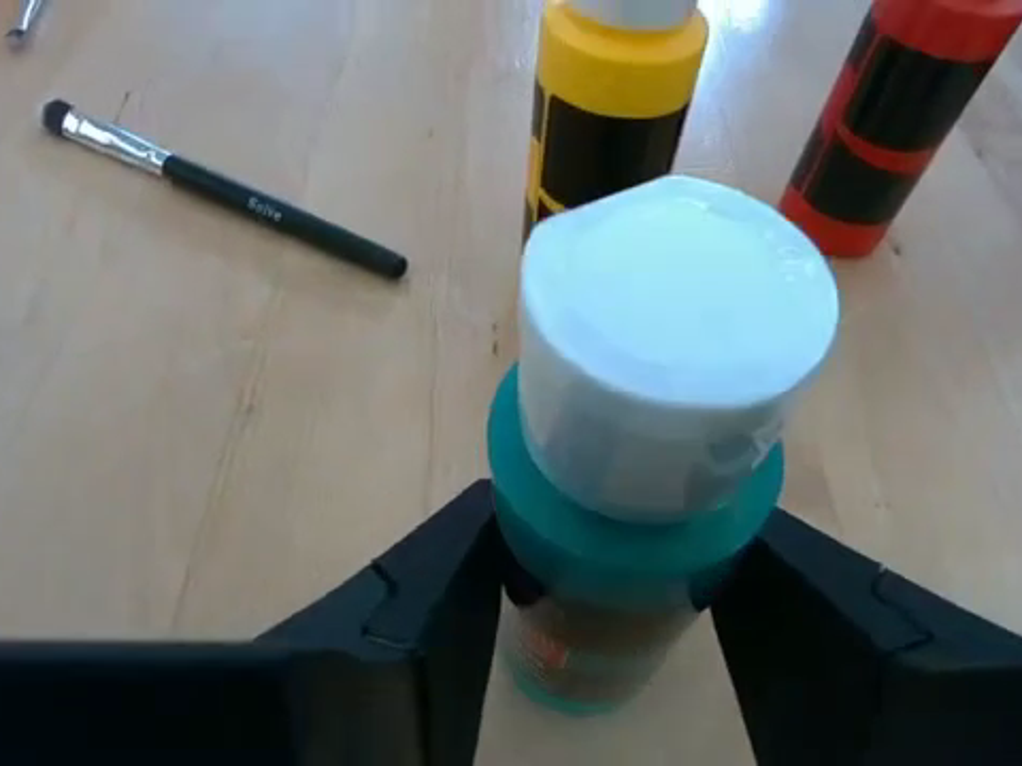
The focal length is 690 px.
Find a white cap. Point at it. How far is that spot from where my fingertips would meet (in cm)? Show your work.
Where the fingertips would meet: pixel (600, 510), depth ≈ 11.0 cm
White cap: pixel (680, 290), depth ≈ 6.1 cm
Ahead = object depth - fingertip depth = 6.1 - 11.0 = -4.9 cm
Right of the fingertips ≈ 0.3 cm
Down from the fingertips ≈ -2.8 cm
Distance = √(ahead² + right² + down²) = √((-4.9)² + 0.3² + (-2.8)²) = 5.7 cm
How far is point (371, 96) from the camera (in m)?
0.242
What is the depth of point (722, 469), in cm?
6.3
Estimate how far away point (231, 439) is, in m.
0.157
